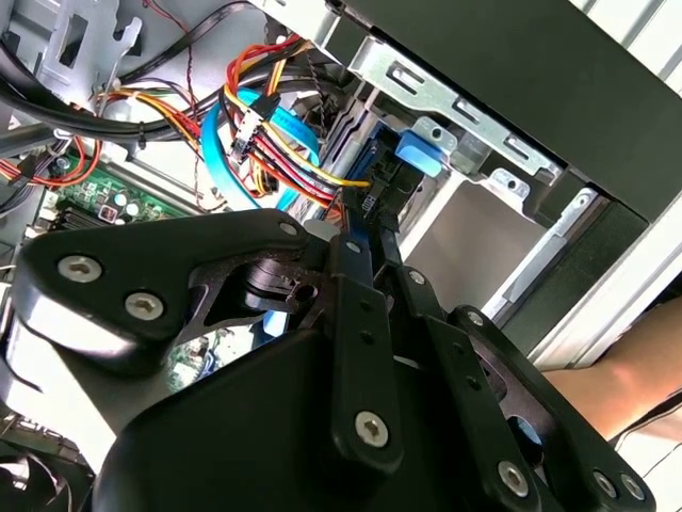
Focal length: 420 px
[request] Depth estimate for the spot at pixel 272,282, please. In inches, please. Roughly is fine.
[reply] 4 inches
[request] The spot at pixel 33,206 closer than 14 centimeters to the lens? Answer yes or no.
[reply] no
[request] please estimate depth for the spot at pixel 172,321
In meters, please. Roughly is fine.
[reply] 0.07 meters
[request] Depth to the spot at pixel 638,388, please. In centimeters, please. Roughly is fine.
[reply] 38 centimeters
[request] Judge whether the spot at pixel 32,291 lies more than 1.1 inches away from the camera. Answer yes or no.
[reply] yes
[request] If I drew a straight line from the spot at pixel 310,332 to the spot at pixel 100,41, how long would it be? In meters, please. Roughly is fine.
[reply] 0.22 meters
